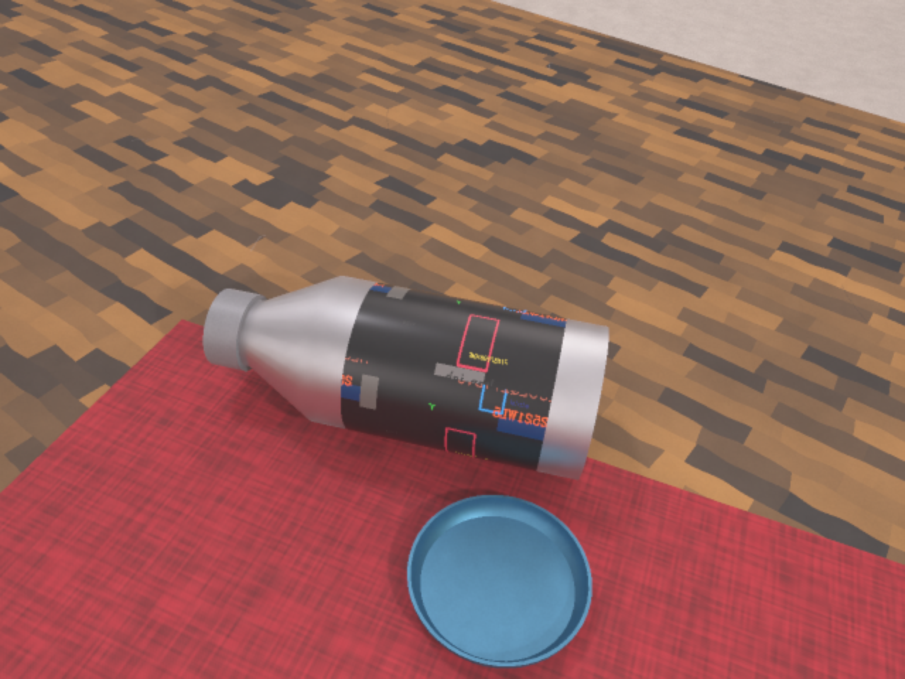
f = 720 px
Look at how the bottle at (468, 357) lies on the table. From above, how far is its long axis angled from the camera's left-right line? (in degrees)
13

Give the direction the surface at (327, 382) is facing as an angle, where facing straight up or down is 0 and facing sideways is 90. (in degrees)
68

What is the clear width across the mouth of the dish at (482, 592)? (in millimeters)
57

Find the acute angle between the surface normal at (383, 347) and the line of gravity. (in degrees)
35

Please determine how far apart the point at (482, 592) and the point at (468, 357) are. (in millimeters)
76

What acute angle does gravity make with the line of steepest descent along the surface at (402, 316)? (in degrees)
82

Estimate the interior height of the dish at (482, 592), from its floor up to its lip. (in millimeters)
7

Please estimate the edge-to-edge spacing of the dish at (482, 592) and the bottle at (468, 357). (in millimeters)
11

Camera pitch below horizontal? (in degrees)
43

